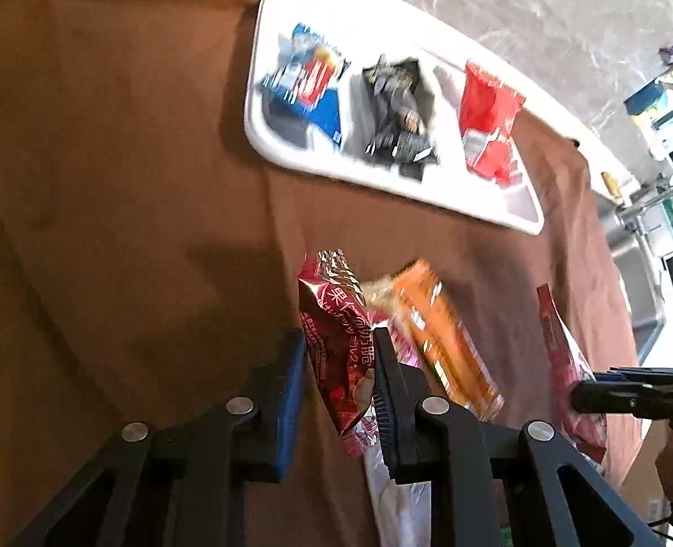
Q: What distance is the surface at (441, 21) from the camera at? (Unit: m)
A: Roughly 0.294 m from the viewpoint.
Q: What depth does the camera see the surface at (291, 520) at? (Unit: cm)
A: Its depth is about 13.5 cm.
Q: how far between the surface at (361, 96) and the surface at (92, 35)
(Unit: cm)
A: approx 21.9 cm
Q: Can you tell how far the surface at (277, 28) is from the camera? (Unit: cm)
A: The surface at (277, 28) sits about 20.9 cm away.
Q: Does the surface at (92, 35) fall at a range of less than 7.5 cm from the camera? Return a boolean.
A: false
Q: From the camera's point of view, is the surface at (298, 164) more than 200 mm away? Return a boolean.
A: false
